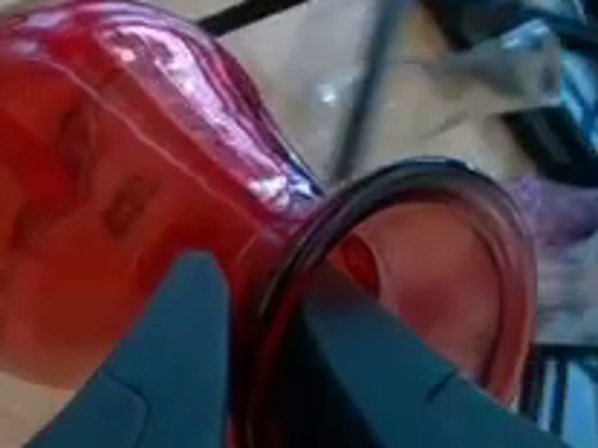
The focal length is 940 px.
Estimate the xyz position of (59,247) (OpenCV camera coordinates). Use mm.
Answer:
(-32, 3, 124)

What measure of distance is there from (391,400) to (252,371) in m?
0.024

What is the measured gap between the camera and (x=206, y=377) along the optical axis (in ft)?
0.245

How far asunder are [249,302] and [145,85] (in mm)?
45

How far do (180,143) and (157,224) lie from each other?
11 mm

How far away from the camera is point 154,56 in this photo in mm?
134

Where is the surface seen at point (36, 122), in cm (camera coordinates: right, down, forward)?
(-3.7, -1.4, 12.7)

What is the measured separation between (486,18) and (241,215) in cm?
64.5

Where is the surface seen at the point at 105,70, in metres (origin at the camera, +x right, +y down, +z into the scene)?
(-0.028, -0.022, 0.130)

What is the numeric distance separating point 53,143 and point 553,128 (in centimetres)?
76.5

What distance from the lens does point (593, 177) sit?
2.795 feet

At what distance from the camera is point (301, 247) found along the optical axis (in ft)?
0.325

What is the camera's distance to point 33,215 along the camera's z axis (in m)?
0.125

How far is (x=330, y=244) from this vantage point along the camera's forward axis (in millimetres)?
101

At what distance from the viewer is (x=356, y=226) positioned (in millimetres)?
105

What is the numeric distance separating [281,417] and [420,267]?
1.17 inches

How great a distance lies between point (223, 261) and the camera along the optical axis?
0.372 feet

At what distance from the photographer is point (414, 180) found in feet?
0.355
